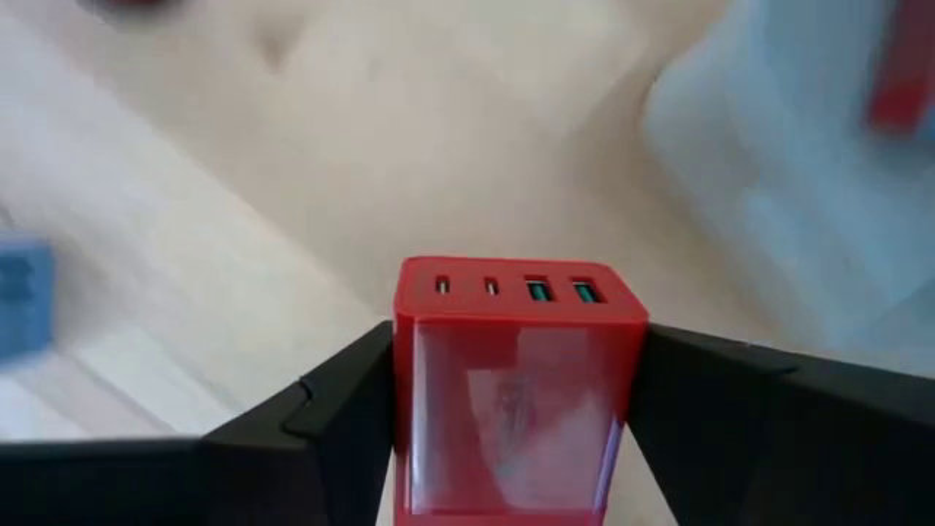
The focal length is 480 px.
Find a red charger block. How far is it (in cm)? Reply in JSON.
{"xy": [517, 342], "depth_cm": 8.2}
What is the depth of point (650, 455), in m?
0.086
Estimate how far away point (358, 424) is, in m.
0.072
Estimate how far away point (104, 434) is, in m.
0.195
